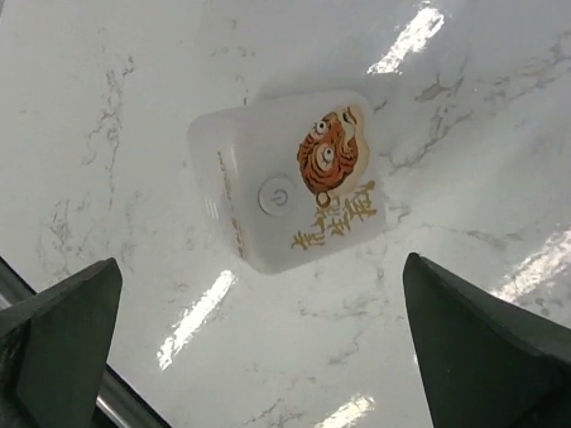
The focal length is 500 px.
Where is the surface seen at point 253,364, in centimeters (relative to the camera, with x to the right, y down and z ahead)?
(-1.9, 8.8, 29.0)

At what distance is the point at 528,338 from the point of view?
89mm

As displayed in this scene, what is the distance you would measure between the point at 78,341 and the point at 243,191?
71mm

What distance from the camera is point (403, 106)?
0.209m

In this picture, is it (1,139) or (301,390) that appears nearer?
(301,390)

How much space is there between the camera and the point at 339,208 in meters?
0.178

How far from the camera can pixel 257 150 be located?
0.534 ft

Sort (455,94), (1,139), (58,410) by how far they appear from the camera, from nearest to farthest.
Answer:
(58,410) → (455,94) → (1,139)

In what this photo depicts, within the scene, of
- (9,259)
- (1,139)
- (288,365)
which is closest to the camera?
(288,365)

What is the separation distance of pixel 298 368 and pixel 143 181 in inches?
5.38

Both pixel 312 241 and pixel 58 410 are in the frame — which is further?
pixel 312 241

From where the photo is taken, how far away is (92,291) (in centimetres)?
12.5

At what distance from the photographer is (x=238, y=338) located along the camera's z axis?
0.947 feet

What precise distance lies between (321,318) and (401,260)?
2.19 inches

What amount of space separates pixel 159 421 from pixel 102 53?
9.82 inches

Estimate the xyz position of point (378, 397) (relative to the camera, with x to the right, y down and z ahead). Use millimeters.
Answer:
(49, 97, 263)

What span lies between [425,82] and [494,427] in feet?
0.475

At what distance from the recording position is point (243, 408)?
0.306 meters

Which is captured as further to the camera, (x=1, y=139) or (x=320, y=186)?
(x=1, y=139)

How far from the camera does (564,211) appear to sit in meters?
0.199

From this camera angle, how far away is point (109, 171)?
28.5cm

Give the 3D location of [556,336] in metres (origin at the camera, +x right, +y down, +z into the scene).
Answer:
(0.049, 0.022, 0.092)

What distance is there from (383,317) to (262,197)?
0.113 m
